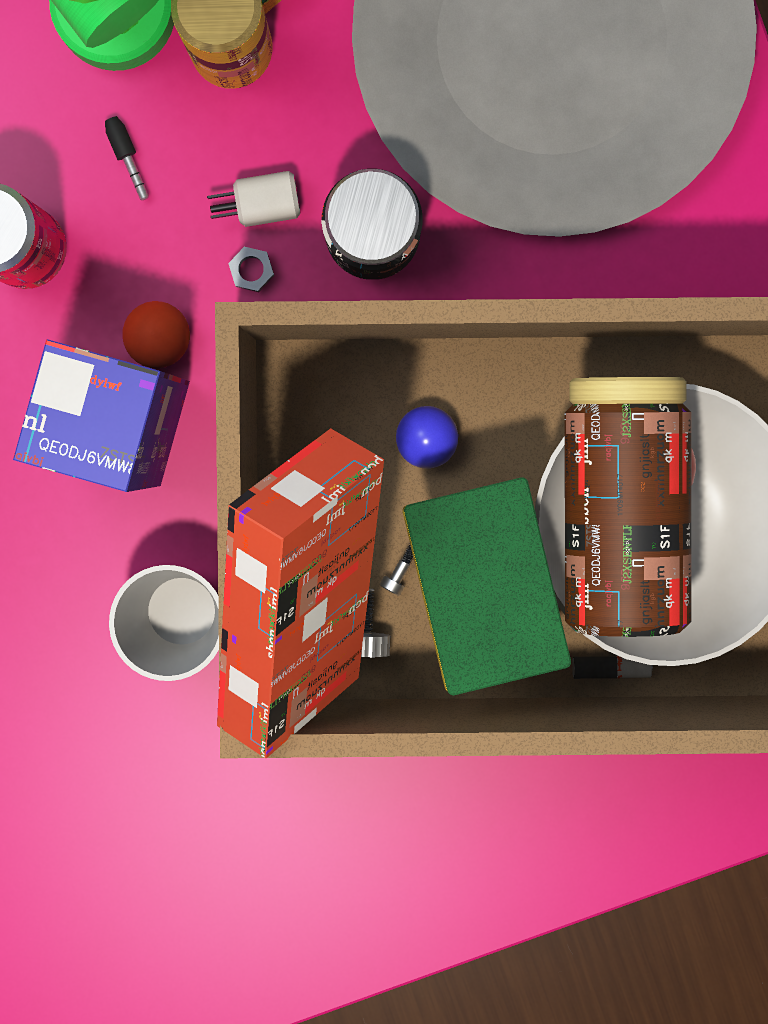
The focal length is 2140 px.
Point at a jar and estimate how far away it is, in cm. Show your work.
Position in the image: (372, 223)
Edge pixels: (322, 224), (421, 224)
Apparent size = 421 − 322 = 99 px
True size ≈ 5.9 cm
Distance from the camera = focal length × true size / apparent size = 2140 × 5.9 / 99 = 127.5 cm
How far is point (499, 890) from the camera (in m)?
1.397
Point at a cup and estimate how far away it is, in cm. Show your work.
Position in the image: (165, 623)
Edge pixels: (164, 565), (164, 680)
Apparent size = 680 − 565 = 115 px
True size ≈ 7.0 cm
Distance from the camera = focal length × true size / apparent size = 2140 × 7.0 / 115 = 130.3 cm
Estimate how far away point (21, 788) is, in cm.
139.5
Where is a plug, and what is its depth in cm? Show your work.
Position in the image: (125, 152)
Edge pixels: (110, 118), (145, 199)
Apparent size = √((145 − 110)² + (199 − 118)²) = 88 px
True size ≈ 5.6 cm
Distance from the camera = focal length × true size / apparent size = 2140 × 5.6 / 88 = 136.2 cm
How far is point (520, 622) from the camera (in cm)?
125.0
